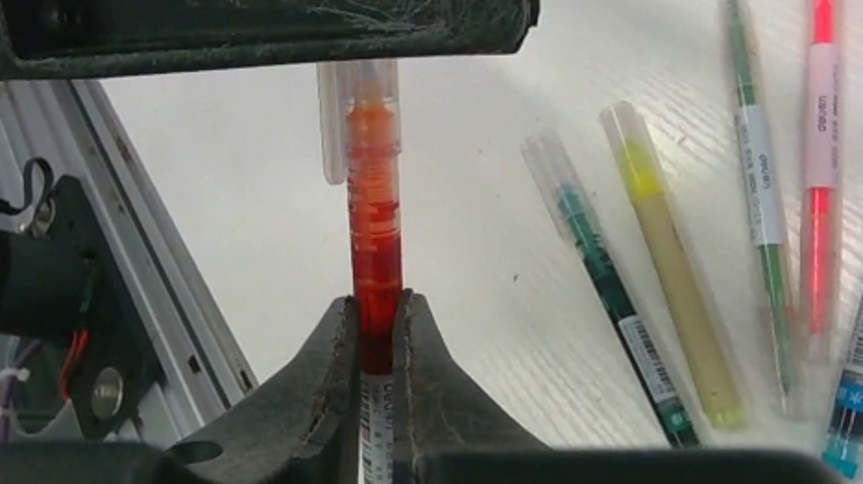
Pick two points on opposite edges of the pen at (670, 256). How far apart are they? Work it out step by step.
Physical span ≈ 12.1 cm
Endpoints: (618, 106), (730, 427)
Span in the image = √((730 − 618)² + (427 − 106)²) = 340 px
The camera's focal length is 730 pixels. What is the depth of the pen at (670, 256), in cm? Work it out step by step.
Distance = focal length × physical span ÷ span in the image = 730 × 12.1 ÷ 340 = 26.0 cm
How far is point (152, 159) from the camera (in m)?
0.48
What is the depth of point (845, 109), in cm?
23.0
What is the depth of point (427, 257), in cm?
31.8
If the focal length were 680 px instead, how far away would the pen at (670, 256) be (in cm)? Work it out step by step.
Distance = focal length × physical span ÷ span in the image = 680 × 12.1 ÷ 340 = 24.2 cm
